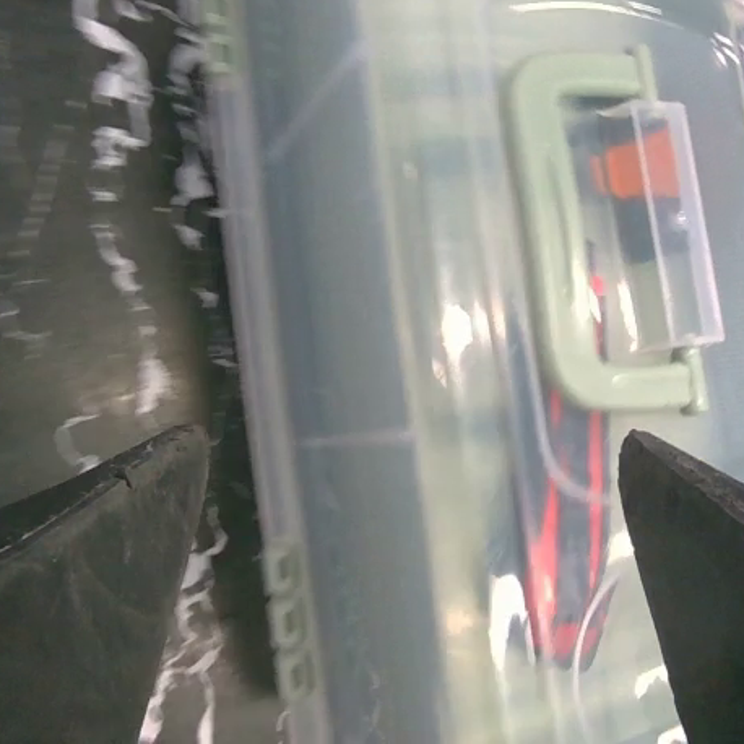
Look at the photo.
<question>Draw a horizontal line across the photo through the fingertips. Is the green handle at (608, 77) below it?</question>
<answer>No.</answer>
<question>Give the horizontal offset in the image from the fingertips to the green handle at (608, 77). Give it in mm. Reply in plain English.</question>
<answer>Just about 63 mm to the right.</answer>
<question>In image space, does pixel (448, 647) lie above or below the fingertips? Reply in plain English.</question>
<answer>In the image, pixel (448, 647) is below the fingertips.</answer>
